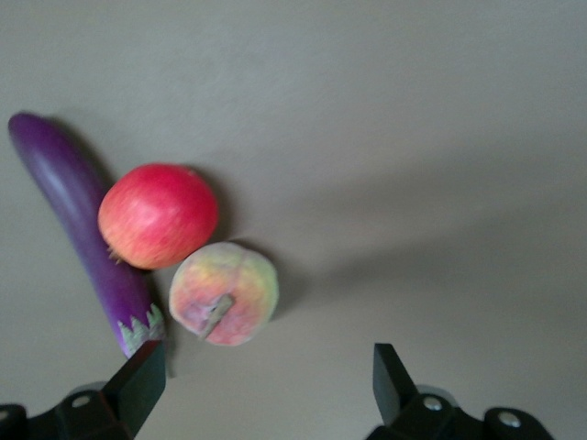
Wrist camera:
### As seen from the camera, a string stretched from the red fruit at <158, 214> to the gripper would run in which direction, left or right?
right

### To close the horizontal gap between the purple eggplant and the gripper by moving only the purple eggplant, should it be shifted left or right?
right

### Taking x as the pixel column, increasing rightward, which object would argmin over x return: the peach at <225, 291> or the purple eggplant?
the purple eggplant

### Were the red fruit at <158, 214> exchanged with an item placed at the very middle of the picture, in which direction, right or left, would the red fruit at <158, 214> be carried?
right

